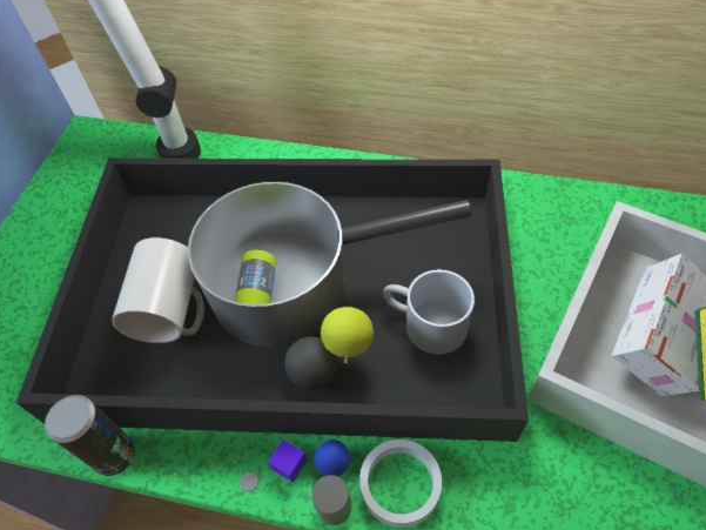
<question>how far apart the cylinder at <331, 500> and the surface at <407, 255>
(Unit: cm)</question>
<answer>Just about 37.8cm.</answer>
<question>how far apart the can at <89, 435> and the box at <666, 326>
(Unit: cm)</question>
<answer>Just about 66.8cm.</answer>
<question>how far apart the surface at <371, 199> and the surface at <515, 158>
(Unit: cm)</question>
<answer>Just about 28.7cm.</answer>
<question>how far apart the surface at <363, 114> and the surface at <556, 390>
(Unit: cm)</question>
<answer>Just about 58.3cm.</answer>
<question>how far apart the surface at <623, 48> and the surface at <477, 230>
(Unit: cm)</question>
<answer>Just about 32.3cm.</answer>
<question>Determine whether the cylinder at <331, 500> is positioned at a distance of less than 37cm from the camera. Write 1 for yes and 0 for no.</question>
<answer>0</answer>
